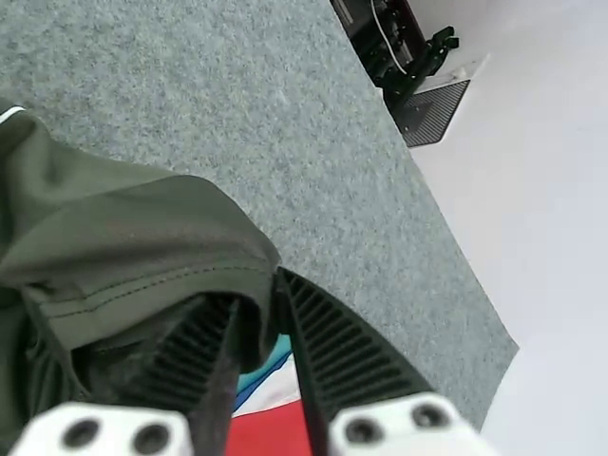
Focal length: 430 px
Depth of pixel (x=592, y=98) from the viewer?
Somewhere near 872 millimetres.
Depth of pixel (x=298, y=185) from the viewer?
Somewhere near 361 millimetres.
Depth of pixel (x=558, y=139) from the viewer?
Somewhere near 856 millimetres.
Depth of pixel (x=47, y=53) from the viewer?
Somewhere near 245 millimetres.
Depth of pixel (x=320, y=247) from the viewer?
Somewhere near 374 millimetres.
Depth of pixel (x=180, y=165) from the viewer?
Somewhere near 294 millimetres.
